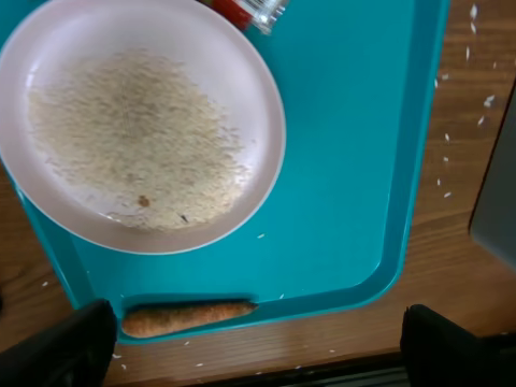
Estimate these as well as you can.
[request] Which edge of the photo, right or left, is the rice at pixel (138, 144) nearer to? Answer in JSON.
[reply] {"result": "left"}
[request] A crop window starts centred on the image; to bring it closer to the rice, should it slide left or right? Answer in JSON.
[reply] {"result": "left"}
